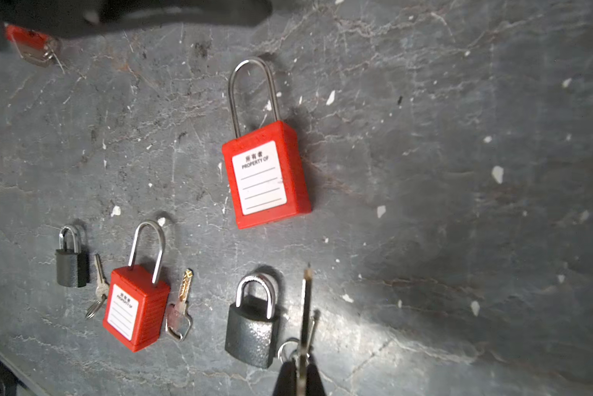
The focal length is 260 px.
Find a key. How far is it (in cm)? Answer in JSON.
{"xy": [178, 322], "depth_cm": 18.9}
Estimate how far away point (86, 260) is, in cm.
23.1
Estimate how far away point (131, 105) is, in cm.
19.7
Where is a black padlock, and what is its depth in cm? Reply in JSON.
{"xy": [252, 328], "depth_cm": 15.2}
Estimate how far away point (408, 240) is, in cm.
12.8
